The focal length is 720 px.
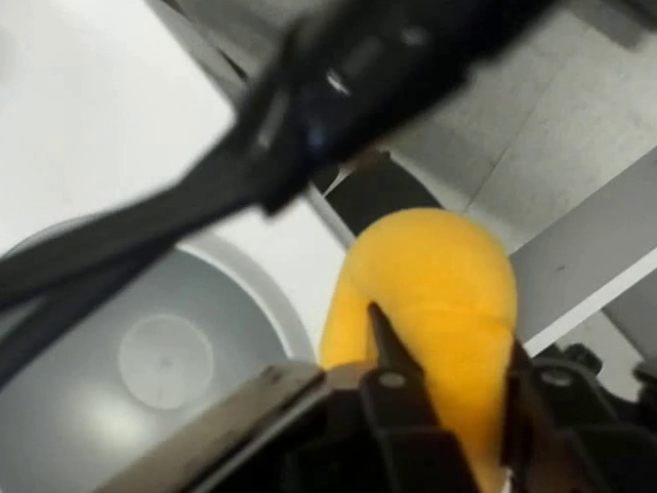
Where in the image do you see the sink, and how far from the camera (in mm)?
(99,413), 329 mm

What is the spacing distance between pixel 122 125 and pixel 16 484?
16.9cm

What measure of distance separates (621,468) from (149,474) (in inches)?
2.55

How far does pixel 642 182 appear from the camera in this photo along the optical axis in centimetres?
50.1

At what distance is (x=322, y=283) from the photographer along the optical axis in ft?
0.99

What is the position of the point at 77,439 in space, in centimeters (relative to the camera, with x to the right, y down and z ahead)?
(-11.7, 9.0, 32.8)

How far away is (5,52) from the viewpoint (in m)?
0.29

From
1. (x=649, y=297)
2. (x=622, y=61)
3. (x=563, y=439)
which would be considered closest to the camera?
(x=563, y=439)

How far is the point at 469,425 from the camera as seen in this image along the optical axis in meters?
0.13

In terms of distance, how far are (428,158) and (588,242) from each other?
0.74 m

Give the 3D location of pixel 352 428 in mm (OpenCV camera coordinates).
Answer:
(4, 30, 119)

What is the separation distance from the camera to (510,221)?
47.18 inches

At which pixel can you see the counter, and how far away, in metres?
(99, 93), 0.293 metres

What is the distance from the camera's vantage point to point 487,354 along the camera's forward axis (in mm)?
139

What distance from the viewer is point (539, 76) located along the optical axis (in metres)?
1.18

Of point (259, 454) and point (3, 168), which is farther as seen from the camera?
point (3, 168)

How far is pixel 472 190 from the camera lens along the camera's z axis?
1196 millimetres

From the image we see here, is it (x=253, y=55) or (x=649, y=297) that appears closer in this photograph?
(x=649, y=297)

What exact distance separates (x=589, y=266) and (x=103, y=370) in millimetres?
283
